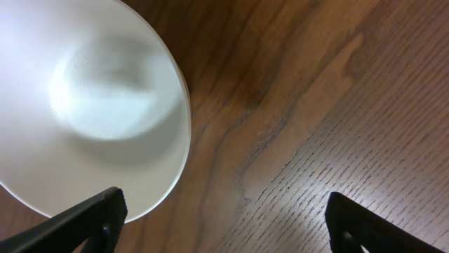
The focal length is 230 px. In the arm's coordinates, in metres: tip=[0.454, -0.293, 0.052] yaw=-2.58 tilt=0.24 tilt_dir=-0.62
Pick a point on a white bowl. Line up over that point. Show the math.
White bowl: pixel (95, 108)
Where the gripper would land: (231, 159)
Error right in the picture ≈ -0.094 m
Error up in the picture ≈ 0.033 m
Picture right, in the arm's axes = (cos(yaw), sin(yaw)) = (cos(-2.58), sin(-2.58)) = (-0.846, -0.533)
Picture up, in the arm's axes = (-sin(yaw), cos(yaw)) = (0.533, -0.846)
Move = error right · picture right + error up · picture up = -0.094 · (-0.846, -0.533) + 0.033 · (0.533, -0.846) = (0.097, 0.022) m
New position = tip + move = (0.454, -0.293) + (0.097, 0.022) = (0.551, -0.271) m
Length of the move = √(0.097² + 0.022²) = 0.099 m
Lined up before moving (within 0.02 m)? 0.099 ≥ 0.02, so no
